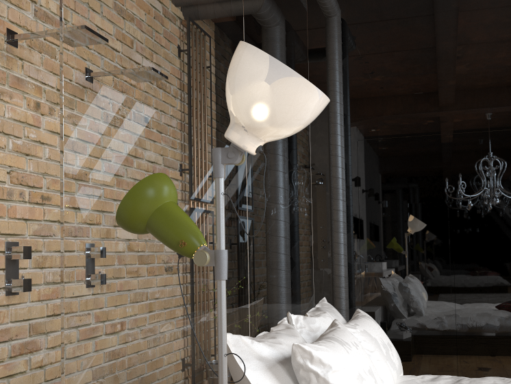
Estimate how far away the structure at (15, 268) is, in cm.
279.7
